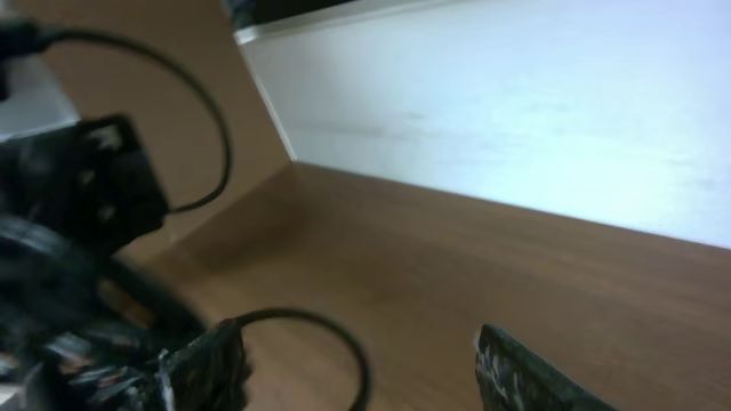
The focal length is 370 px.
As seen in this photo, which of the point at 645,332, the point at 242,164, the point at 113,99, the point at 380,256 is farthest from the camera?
the point at 242,164

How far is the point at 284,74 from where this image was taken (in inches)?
37.20

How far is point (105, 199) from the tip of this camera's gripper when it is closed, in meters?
0.183

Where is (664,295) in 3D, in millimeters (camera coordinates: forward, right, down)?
(474, 390, 117)

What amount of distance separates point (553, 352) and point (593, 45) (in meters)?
0.392

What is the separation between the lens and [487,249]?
630 millimetres

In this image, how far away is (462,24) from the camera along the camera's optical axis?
1.868 feet

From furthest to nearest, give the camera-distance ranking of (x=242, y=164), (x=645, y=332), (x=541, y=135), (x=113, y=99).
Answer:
(x=242, y=164) → (x=113, y=99) → (x=541, y=135) → (x=645, y=332)

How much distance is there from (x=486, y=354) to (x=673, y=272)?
1.859ft

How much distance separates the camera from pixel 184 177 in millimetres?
942

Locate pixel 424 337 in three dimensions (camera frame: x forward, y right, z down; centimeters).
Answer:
(52.6, 8.8, 18.9)

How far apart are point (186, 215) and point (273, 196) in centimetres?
22.7

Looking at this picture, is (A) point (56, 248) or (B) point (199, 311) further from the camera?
(B) point (199, 311)

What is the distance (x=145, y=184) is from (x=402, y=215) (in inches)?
23.55

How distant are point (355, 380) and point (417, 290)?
17.2cm

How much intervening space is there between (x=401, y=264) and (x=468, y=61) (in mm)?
359

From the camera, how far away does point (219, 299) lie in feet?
2.376

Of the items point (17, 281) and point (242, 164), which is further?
point (242, 164)

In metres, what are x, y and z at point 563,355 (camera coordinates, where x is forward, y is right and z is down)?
(0.449, 0.246, 0.185)

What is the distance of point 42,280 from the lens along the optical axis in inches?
5.36

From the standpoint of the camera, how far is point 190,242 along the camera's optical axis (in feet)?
3.086

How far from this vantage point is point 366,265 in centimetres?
68.5

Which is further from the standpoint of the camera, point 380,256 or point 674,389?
point 380,256

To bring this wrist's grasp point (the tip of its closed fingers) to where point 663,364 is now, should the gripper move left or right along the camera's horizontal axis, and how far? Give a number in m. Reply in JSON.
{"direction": "right", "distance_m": 0.337}

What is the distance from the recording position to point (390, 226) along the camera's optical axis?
75.8 cm

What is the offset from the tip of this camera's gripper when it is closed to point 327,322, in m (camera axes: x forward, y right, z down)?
(0.506, -0.056, 0.156)

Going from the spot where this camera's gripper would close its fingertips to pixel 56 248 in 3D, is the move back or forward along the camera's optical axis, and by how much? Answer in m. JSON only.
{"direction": "forward", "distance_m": 0.048}
